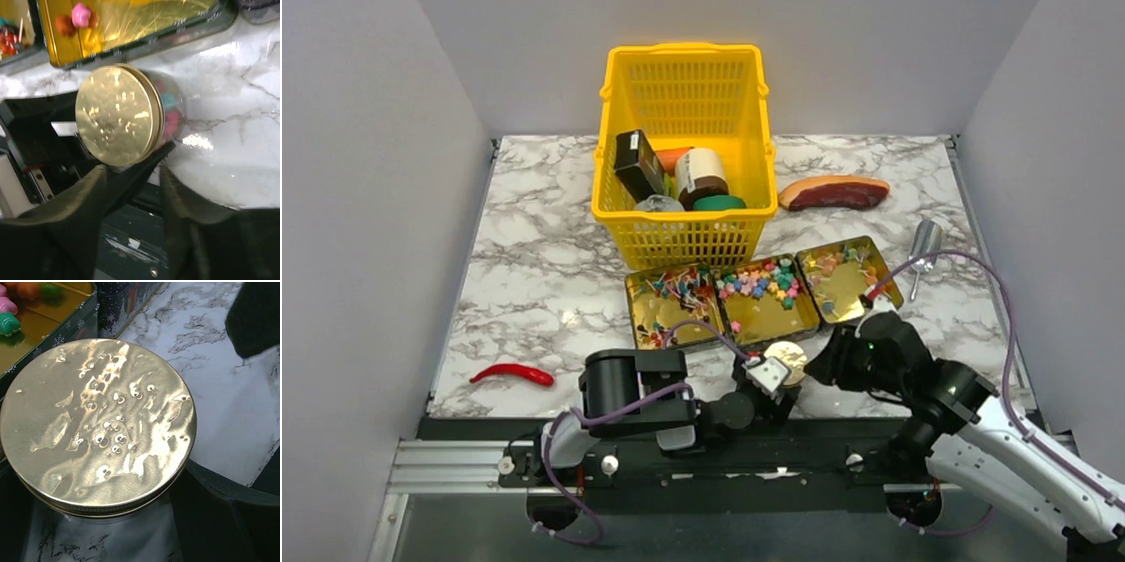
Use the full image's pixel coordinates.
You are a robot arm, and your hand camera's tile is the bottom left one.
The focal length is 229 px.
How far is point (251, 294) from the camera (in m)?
0.057
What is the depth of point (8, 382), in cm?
11.9
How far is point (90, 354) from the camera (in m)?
0.108
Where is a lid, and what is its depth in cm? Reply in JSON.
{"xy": [99, 425], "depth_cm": 9.0}
